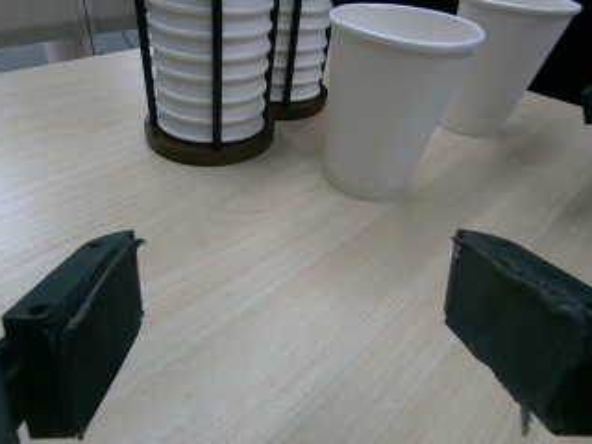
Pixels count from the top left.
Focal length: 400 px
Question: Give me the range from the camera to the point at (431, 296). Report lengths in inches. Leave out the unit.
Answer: 8.7

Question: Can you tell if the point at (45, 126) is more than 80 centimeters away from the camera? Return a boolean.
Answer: False

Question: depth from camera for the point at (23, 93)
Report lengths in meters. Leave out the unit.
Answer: 0.360

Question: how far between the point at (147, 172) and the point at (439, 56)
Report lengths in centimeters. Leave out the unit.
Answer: 20.0

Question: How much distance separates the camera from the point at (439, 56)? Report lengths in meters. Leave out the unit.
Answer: 0.219

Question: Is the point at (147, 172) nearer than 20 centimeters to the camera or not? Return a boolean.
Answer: False

